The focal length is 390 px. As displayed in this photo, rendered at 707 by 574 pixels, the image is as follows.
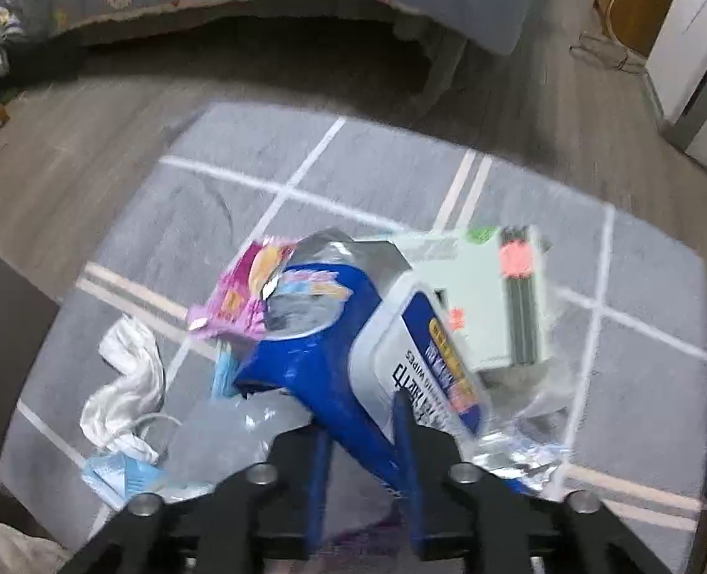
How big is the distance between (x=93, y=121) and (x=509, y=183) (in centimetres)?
95.8

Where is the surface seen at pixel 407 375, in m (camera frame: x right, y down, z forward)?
(0.018, 0.029, 0.125)

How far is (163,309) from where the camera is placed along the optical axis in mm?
244

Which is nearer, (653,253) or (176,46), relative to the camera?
(653,253)

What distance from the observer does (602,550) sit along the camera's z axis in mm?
48

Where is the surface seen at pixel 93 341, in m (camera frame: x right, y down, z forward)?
(-0.189, 0.036, 0.233)

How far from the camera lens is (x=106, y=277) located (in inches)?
10.11

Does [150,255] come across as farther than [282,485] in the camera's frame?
Yes

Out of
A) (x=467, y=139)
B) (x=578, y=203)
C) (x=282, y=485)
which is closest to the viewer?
(x=282, y=485)

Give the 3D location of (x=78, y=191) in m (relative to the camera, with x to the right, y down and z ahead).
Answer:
(-0.560, -0.204, 0.625)

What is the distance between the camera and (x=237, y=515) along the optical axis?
62 millimetres

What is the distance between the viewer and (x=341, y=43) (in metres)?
0.819

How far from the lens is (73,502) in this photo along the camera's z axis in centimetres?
17.6

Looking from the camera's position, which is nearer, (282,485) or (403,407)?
(282,485)

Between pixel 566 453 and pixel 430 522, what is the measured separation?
0.182 metres

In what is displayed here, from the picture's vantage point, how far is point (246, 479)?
0.073 metres

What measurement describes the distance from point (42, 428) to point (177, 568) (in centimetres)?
24.0

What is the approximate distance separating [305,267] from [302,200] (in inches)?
6.76

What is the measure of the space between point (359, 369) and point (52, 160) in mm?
996

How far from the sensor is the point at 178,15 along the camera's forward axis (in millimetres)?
710

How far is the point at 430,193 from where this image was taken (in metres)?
0.284

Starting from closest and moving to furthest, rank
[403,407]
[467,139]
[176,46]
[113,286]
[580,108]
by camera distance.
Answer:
[403,407] < [113,286] < [467,139] < [580,108] < [176,46]

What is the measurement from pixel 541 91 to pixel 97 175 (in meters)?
0.989
